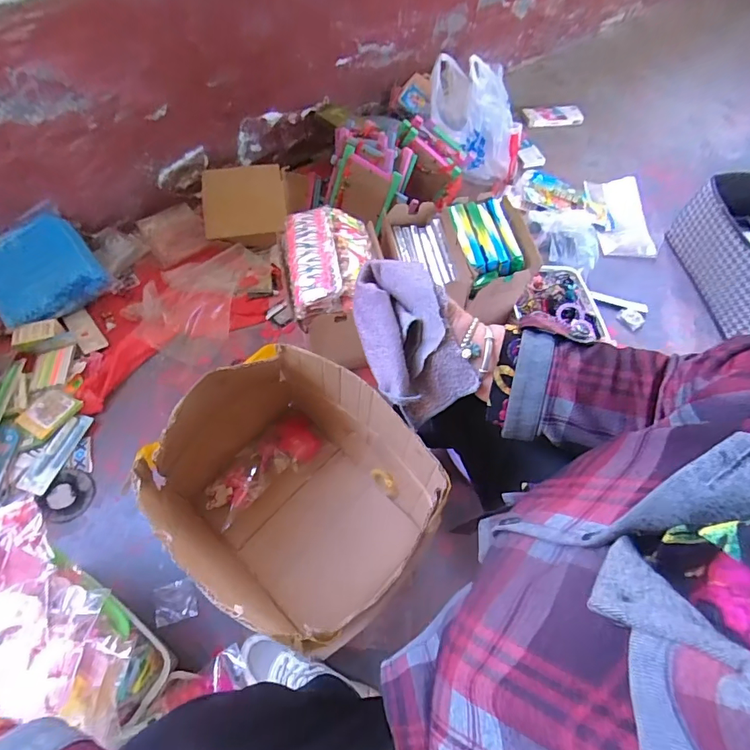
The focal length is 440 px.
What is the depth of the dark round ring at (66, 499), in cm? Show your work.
Edge pixels: (87, 472), (48, 521)
Real size: about 11.6 cm
Size in the image = sqrt((87 - 48)^2 + (521 - 472)^2) = 63 px
Depth = focal length * real size / size in the image = 440 * 11.6 / 63 = 81.0 cm
